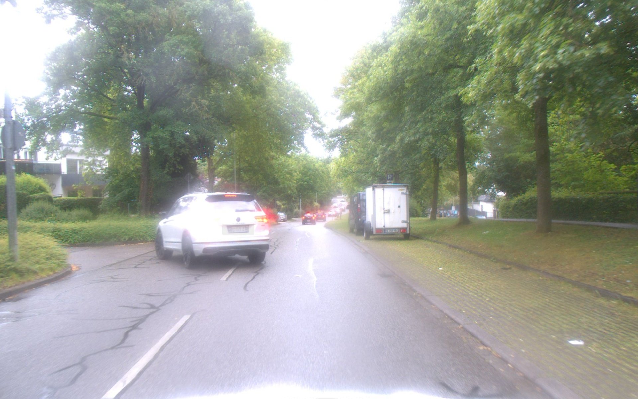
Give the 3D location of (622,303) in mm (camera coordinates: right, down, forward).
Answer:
(4124, 1416, 7416)

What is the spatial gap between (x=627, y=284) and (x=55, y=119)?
26.8 m

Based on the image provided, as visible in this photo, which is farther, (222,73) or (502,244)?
(222,73)

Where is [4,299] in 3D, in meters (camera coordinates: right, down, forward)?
(-5.28, 1.63, 8.86)

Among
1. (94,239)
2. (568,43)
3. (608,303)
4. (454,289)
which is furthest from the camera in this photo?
(94,239)

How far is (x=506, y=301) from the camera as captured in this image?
307 inches

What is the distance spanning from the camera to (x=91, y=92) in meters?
25.3

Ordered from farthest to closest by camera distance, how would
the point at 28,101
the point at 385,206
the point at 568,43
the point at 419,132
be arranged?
the point at 28,101
the point at 385,206
the point at 419,132
the point at 568,43

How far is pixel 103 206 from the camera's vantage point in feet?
99.3

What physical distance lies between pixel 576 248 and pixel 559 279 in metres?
2.74

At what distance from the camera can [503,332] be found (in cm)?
614

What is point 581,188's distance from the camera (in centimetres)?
2451

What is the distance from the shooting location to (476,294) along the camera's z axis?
333 inches

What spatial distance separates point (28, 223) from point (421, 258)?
17.3 m

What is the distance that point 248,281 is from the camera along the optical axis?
982cm

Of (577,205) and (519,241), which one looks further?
(577,205)

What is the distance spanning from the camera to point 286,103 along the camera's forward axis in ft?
97.3

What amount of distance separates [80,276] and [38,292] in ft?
6.92

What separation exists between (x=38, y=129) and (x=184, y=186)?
944cm

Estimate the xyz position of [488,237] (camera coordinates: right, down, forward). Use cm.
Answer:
(490, 118, 1603)

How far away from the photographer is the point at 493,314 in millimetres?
7054

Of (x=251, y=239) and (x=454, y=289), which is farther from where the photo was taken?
(x=251, y=239)

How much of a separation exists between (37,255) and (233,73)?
15294 mm
